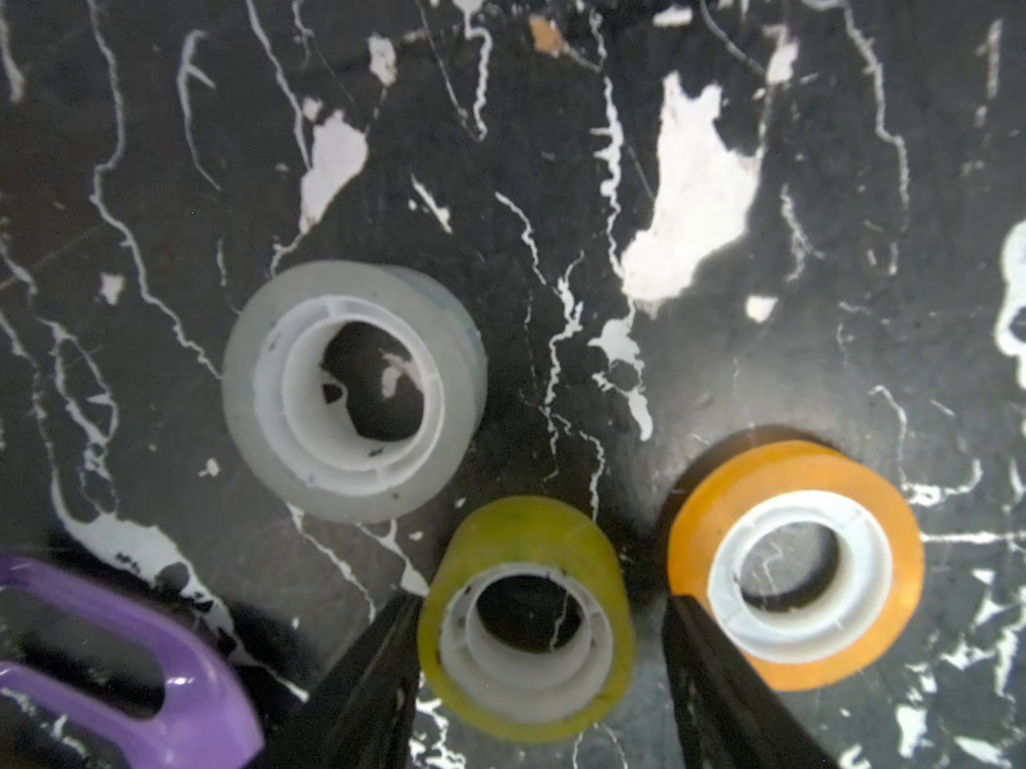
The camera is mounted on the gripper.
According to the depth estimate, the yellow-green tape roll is 9.5 cm from the camera.
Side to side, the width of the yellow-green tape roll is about 4.4 cm.
